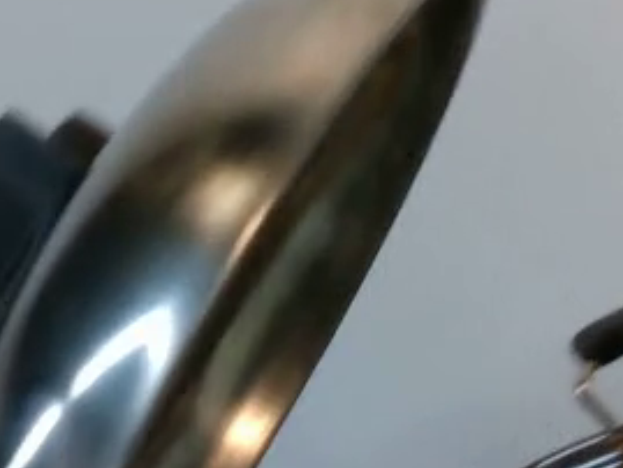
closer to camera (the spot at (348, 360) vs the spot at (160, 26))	The spot at (160, 26)
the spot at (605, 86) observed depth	67 cm
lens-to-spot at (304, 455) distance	87 cm
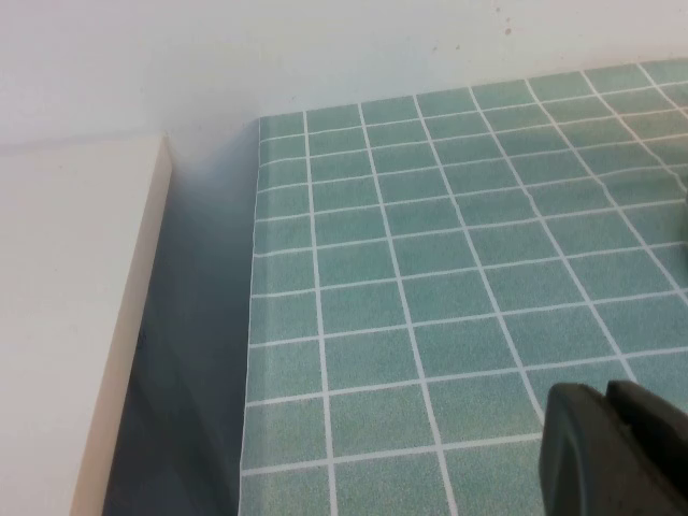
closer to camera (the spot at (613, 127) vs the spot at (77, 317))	The spot at (77, 317)
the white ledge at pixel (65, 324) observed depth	42 cm
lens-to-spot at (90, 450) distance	34 cm
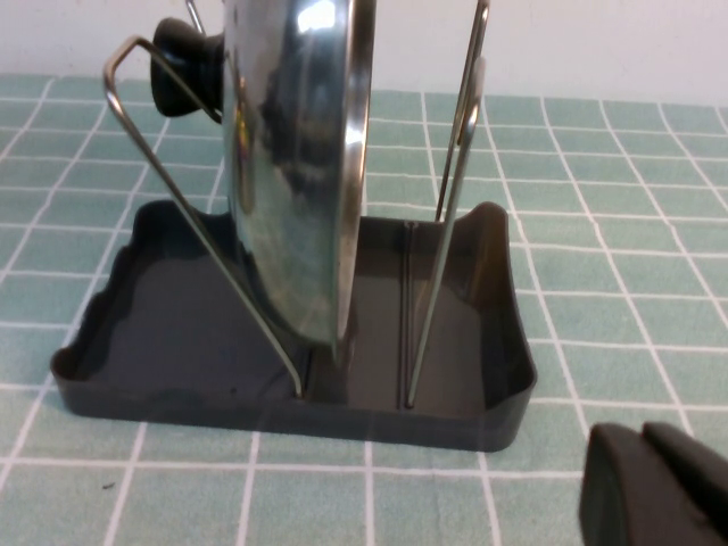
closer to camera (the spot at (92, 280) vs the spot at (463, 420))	The spot at (463, 420)
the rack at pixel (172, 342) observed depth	43 cm
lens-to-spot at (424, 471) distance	37 cm
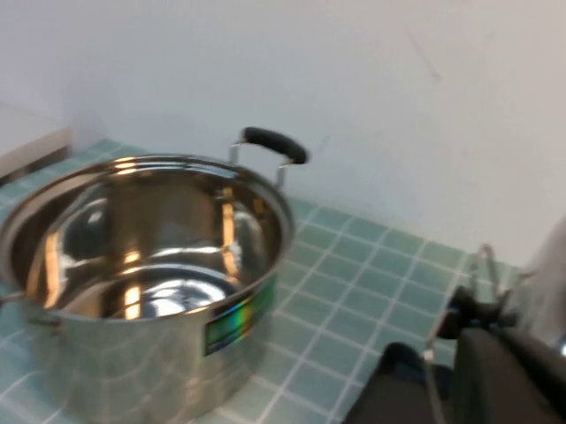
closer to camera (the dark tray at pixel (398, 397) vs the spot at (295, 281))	The dark tray at pixel (398, 397)
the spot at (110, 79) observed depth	77 cm
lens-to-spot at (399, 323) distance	51 cm
